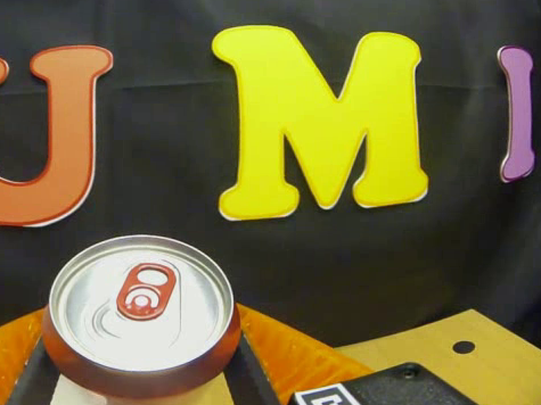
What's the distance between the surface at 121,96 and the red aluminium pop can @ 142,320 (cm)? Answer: 40.8
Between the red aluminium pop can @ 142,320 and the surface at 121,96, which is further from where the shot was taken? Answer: surface at 121,96
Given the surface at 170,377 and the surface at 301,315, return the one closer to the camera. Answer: surface at 170,377
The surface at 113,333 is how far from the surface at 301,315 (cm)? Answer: 49.1
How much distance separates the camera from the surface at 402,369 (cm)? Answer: 9.0
